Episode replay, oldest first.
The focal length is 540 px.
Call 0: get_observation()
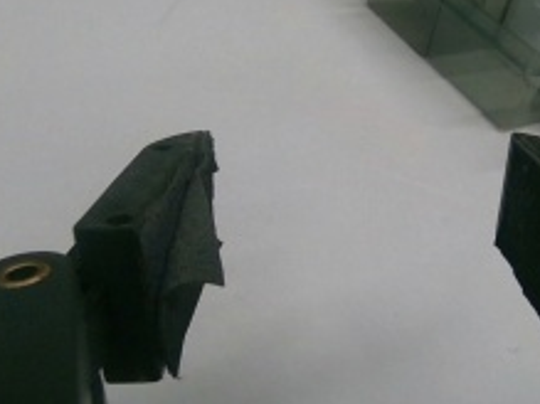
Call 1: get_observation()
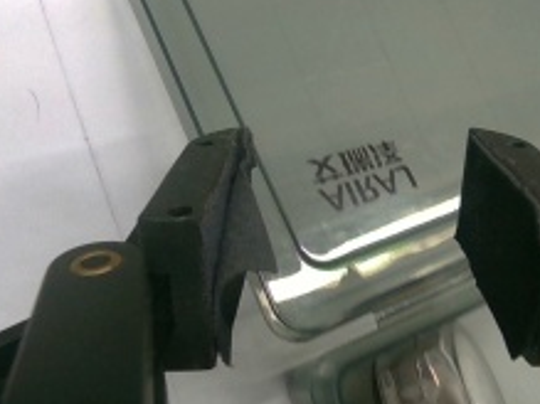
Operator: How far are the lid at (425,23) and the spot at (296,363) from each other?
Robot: They're about 11.7 cm apart.
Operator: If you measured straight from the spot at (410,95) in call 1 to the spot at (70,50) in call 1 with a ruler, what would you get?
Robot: Best guess: 9.7 cm.
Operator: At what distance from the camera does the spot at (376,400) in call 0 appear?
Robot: Close to 14.4 cm.
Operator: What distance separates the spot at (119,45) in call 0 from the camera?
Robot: Somewhere near 25.3 cm.
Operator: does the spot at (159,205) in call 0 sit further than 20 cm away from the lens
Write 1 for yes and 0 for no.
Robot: 0
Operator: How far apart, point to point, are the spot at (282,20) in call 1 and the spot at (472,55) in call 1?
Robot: Around 6.6 cm, point to point.
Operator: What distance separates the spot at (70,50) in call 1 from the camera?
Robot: Looks like 14.4 cm.
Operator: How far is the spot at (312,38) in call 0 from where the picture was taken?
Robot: Around 27.7 cm.
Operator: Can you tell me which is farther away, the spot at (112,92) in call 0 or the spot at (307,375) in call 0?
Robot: That's the spot at (112,92) in call 0.
